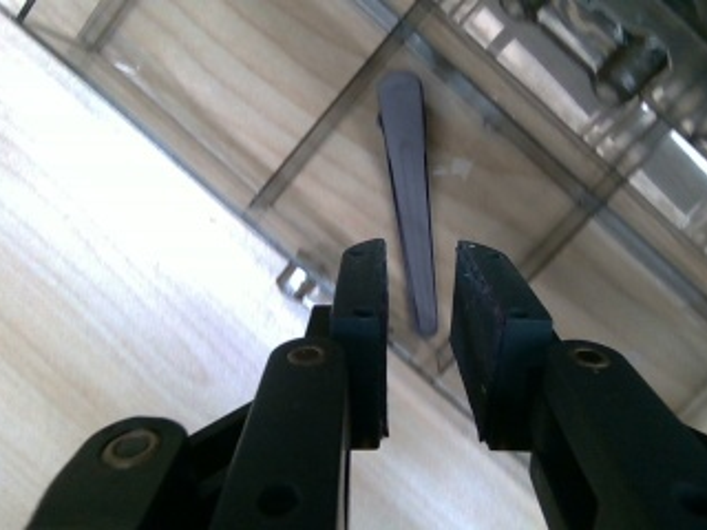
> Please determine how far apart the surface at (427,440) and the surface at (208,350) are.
7.8 cm
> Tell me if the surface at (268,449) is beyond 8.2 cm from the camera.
no
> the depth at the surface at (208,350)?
16.2 cm
